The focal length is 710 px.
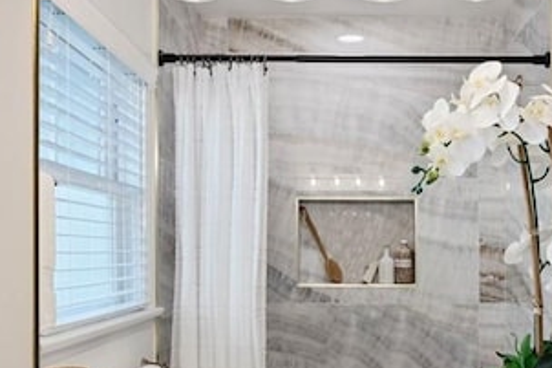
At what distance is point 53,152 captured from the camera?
55.0 inches

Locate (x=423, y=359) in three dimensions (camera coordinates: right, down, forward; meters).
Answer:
(0.27, 0.32, 1.27)

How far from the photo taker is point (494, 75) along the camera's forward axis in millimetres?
1126

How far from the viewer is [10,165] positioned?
1.41 m

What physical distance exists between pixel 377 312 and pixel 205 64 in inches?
21.9

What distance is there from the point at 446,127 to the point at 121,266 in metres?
0.66

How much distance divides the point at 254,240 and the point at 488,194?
0.44 meters

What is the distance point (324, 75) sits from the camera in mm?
1332

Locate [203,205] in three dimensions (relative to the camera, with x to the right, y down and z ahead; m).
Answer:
(-0.13, 0.04, 1.34)

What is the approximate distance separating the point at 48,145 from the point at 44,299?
0.93ft

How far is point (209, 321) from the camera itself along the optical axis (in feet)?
4.34

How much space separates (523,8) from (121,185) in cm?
82

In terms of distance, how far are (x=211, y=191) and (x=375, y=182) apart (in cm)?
30

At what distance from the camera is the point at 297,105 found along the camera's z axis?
4.40 ft

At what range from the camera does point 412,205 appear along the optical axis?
50.6 inches

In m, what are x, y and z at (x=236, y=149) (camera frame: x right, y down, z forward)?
(-0.07, -0.06, 1.35)

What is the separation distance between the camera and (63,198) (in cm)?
139

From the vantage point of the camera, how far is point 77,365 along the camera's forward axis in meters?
1.36
